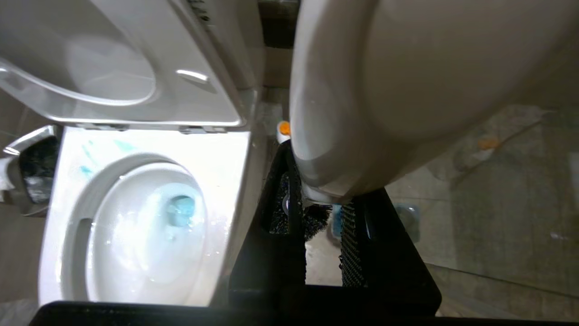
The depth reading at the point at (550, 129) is 96.4 cm.
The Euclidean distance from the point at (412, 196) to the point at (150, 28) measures 86.0 cm.
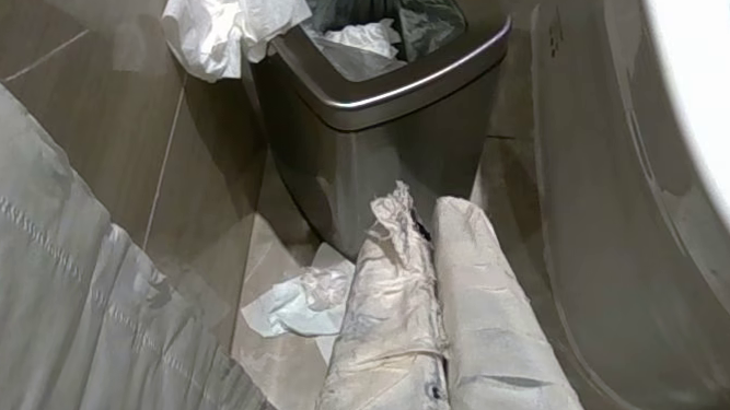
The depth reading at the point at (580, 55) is 67.3 cm.
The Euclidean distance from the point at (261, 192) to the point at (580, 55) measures 36.9 cm.
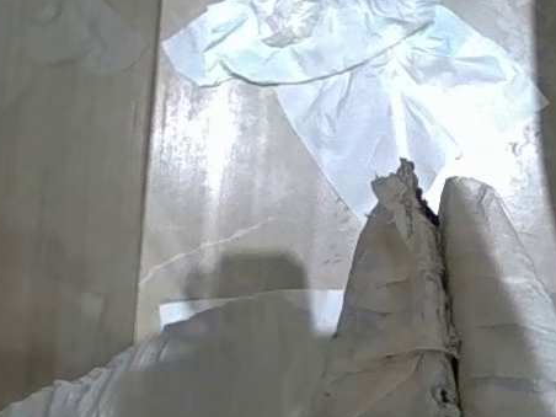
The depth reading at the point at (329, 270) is 57.4 cm.
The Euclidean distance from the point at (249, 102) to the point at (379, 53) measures 9.8 cm.
